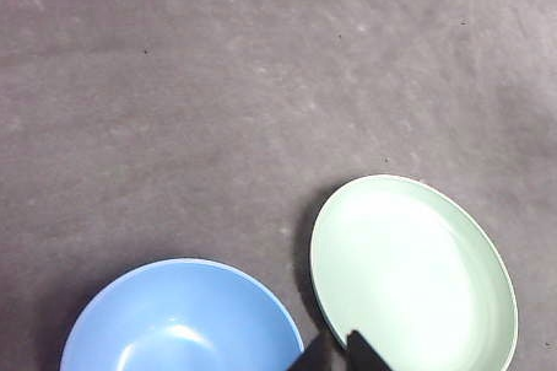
With respect to the fingertips, the green plate at (409,274) shows up on the right side of the frame.
best vertical move in the frame to get away from the blue bowl at (174,351): up
Which way the green plate at (409,274) moves to reach the blue bowl at (174,351), left or right in the image: left.
The answer for where the blue bowl at (174,351) is vertically in the image relative to the green plate at (409,274) is down.
